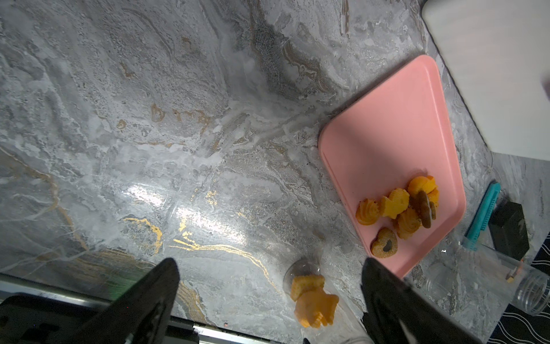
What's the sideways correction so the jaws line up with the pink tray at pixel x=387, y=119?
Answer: 17.1cm to the right
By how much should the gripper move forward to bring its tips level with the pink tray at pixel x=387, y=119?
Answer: 21.6cm
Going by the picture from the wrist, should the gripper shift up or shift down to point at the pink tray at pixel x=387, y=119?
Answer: up
